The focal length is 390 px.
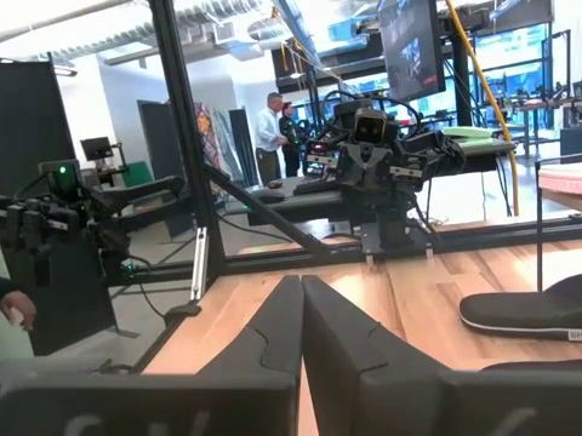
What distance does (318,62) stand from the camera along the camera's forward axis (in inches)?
185.35

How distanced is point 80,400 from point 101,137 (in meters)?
5.195

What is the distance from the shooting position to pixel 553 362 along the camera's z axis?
399 millimetres

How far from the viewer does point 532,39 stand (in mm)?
4179

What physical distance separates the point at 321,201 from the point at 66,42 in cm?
448.6

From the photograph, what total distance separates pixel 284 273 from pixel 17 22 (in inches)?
187.23

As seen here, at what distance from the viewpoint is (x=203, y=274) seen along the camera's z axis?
74.9cm

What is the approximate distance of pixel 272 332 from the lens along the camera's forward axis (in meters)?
0.071

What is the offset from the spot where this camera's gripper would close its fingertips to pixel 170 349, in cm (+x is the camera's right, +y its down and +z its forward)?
(-17.4, 16.6, 43.1)

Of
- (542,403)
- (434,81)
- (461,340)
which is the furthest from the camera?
(434,81)

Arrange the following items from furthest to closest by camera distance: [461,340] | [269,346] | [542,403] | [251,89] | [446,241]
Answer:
[251,89] > [446,241] > [461,340] > [269,346] > [542,403]

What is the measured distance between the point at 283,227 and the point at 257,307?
0.186 m

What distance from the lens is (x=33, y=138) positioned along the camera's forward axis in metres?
1.684

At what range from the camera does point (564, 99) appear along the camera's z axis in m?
4.004

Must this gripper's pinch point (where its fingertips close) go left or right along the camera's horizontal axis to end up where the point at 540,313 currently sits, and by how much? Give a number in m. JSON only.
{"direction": "right", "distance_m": 0.271}

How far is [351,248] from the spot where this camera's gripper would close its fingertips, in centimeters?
66.8

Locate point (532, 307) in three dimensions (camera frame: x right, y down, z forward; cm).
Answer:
(27.7, 10.3, 46.5)

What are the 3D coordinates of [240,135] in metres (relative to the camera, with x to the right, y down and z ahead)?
(-0.562, -0.917, 4.319)

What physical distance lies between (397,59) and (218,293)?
2.871 ft

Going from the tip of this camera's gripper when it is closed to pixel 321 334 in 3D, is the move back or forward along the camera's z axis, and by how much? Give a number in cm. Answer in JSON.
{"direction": "back", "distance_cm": 2.9}

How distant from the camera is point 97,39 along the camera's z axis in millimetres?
4249

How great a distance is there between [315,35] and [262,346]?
199.65 inches

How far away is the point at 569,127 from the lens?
3838 mm

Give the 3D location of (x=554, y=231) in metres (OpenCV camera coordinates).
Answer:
(0.457, 0.024, 0.704)

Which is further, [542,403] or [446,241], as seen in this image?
[446,241]

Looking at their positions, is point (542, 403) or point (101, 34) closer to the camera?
point (542, 403)
